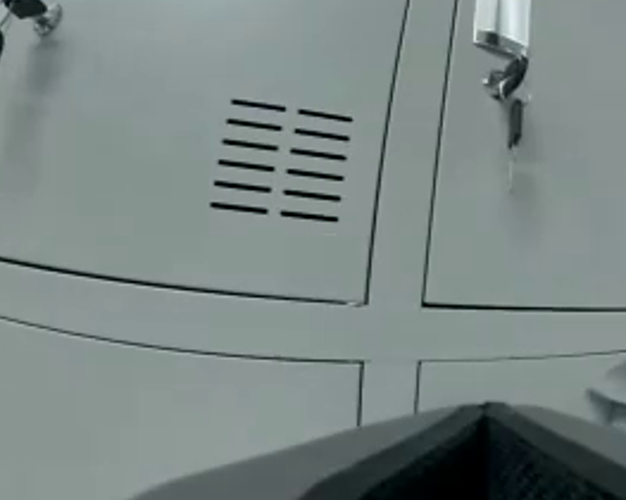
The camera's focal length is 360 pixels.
Question: Farther one, the point at (605, 201) or the point at (401, 441)?
Answer: point at (605, 201)

Question: Could you estimate how far the lockers at (193, 82) is from the camera? Report lengths in mm. Number only.
Answer: 201

Question: How far is it from the lockers at (193, 82) over to the point at (524, 403)? Report lengths in mm. Number only.
Answer: 270

Question: How much distance lies between the point at (586, 146) and the point at (401, 441), point to point? Report lengths in mm. Number only.
Answer: 224

Question: Camera distance of the point at (524, 403)? Report lengths in mm. Number only.
Answer: 185

Question: How far does the camera sit from the point at (586, 146)? Report lengths in mm. Number only.
Answer: 186

Question: Camera distance of the point at (422, 148)? Report lengths in mm. Number only.
Answer: 193

